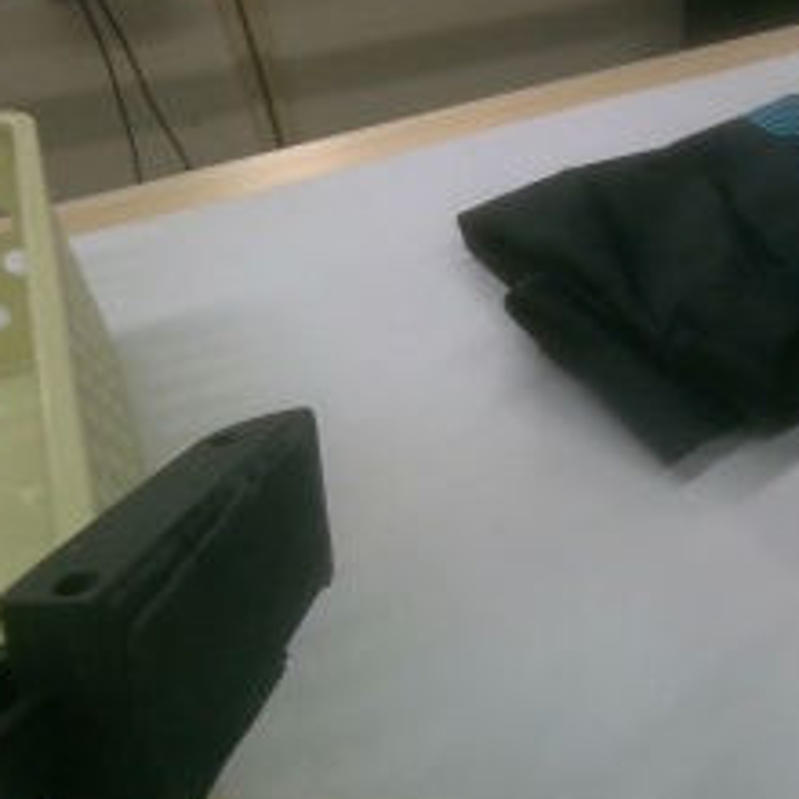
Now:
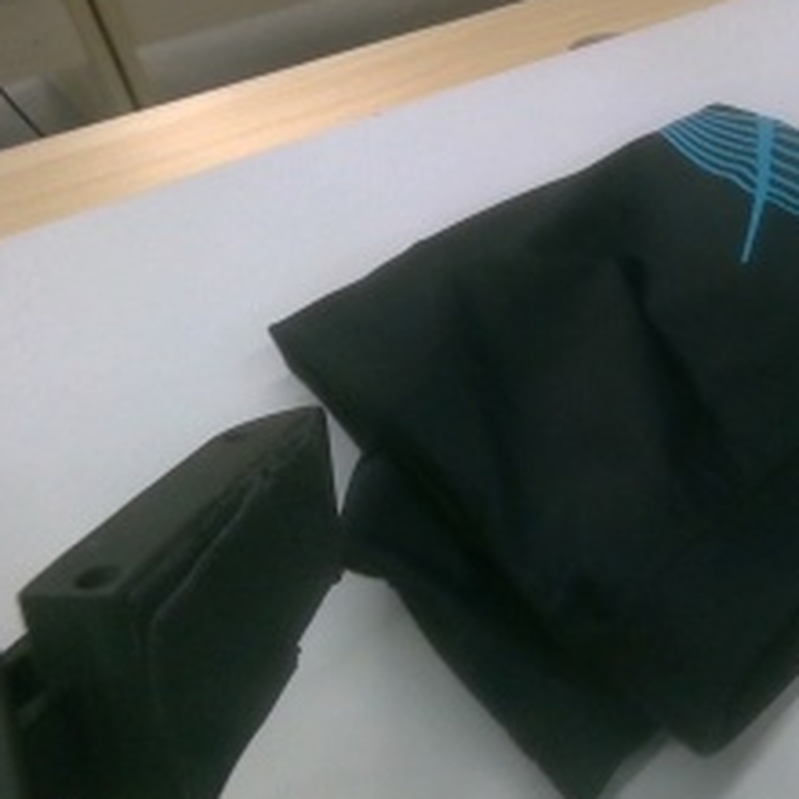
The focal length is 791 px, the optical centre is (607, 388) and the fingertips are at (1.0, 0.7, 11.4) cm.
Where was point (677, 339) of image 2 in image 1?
[754, 219]
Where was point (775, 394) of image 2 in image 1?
out of view
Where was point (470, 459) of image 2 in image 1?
[603, 265]
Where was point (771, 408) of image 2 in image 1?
out of view
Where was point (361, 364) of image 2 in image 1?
[526, 226]
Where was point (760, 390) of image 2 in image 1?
out of view
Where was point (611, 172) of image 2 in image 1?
[707, 139]
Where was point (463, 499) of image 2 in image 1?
[598, 284]
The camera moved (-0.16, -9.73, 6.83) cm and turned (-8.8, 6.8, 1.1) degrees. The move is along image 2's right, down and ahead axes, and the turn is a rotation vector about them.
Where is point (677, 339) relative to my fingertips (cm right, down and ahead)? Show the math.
Same point in image 1: (754, 219)
Lens distortion: small
Without the rotation = (754, 219) rotated by (8.8, -6.8, -1.1) degrees = (658, 88)
Parallax in y = 88 - 339 = -251 px
Pixels from centre = 88 - 388 = -300 px
Depth = (focal length * move down - pixels from centre * move ahead) / parallax = (791 * (-9.73) - (-300) * 6.83) / (-251) = (-7696.43 - (-2049)) / (-251) = -5647.43 / (-251) = 22.5 cm
Right of the camera = (x - centre x) * depth / focal length = (677 - 607) * 22.5 / 791 = 2.0 cm
Down from the camera = (y - centre y) * depth / focal length = (339 - 388) * 22.5 / 791 = -1.4 cm
From the fingertips = (right, down, depth) - fingertips = (2.0, -1.4, 22.5) - (1.0, 0.7, 11.4) = (1.0, -2.1, 11.1) cm
Is that point where the fingertips would close? no
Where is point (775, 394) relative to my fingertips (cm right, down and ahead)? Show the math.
Same point in image 1: out of view, so can't triangulate
Depth ≈ 20.5 cm
Right of the camera = (x - centre x) * depth / focal length = (775 - 607) * 20.5 / 791 = 4.4 cm
Down from the camera = (y - centre y) * depth / focal length = (394 - 388) * 20.5 / 791 = 0.2 cm
From the fingertips = (right, down, depth) - fingertips = (4.4, 0.2, 20.5) - (1.0, 0.7, 11.4) = (3.4, -0.5, 9.1) cm
Is that point where the fingertips would close? no
